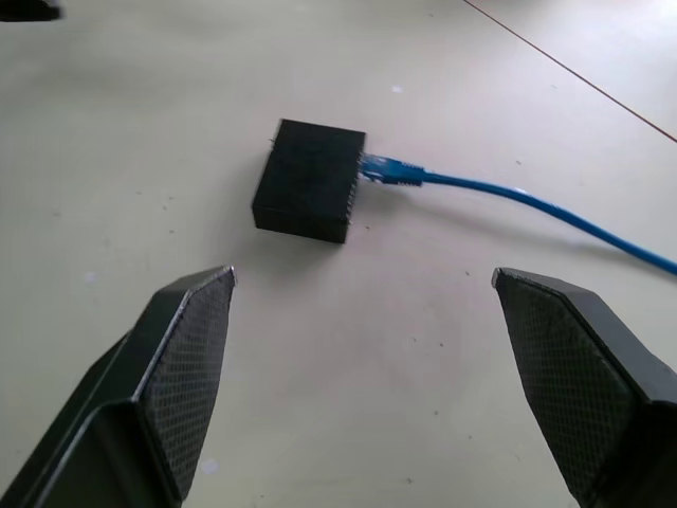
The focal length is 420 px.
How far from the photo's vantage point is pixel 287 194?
186 millimetres

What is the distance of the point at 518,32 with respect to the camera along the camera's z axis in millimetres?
297

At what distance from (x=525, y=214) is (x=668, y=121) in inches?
5.56

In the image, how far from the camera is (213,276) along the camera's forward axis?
0.087 meters

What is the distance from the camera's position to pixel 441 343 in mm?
168

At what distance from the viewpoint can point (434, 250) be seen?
0.636 feet

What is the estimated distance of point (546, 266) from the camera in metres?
0.195

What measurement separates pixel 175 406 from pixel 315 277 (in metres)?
0.120

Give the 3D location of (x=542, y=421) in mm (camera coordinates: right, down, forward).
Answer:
(40, 32, 79)

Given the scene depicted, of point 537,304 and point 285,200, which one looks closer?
point 537,304

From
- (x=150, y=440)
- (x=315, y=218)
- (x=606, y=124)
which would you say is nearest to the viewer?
(x=150, y=440)

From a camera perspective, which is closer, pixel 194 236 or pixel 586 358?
pixel 586 358

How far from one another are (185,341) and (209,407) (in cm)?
1.8

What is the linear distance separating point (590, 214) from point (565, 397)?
0.580ft

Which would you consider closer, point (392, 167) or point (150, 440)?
point (150, 440)

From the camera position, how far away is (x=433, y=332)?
17.2 cm

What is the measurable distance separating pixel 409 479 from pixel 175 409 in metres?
0.098

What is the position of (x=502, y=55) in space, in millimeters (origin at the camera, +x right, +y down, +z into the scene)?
(116, -135, 281)

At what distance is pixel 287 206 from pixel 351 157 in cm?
4.1

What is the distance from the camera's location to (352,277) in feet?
0.607

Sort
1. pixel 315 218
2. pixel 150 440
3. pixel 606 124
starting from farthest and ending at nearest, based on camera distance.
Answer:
pixel 606 124 > pixel 315 218 > pixel 150 440

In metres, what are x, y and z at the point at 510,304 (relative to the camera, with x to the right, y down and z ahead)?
(0.040, 0.011, 0.094)

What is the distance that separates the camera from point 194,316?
0.244 feet
